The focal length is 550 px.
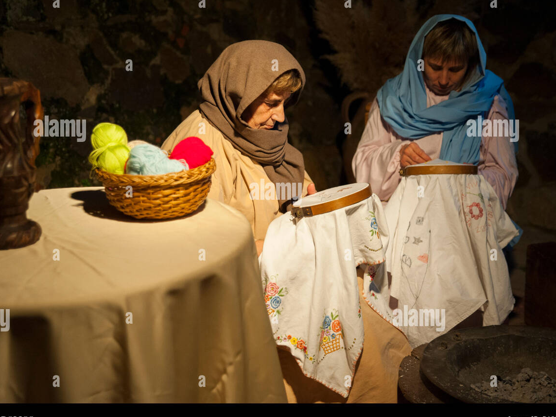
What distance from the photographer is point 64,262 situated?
1.13 m

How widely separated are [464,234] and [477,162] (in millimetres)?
506

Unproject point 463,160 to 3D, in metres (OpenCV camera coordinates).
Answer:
(0.84, -0.22, 2.47)

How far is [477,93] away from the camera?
2456mm

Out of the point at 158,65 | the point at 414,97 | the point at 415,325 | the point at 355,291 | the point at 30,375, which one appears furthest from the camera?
the point at 158,65

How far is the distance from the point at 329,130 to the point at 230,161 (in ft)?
6.77

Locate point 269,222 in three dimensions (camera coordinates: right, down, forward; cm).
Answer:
(-4, 6, 219)

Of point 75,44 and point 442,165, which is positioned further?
point 75,44

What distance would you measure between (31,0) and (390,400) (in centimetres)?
226

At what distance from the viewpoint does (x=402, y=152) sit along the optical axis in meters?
2.43

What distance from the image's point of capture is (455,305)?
2.13m

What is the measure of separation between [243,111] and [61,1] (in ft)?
3.77

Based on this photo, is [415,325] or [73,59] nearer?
[415,325]

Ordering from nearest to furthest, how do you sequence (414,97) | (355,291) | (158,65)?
1. (355,291)
2. (414,97)
3. (158,65)

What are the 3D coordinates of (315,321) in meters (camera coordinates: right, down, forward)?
(0.12, 0.37, 1.77)

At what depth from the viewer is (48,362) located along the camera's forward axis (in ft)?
3.31

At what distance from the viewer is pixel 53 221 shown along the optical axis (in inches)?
54.6

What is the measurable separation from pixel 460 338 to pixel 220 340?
38.1 inches

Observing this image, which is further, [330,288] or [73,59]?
[73,59]

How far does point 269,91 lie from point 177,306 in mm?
1196

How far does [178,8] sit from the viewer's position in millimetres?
3107

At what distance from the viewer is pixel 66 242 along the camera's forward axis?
1238 millimetres
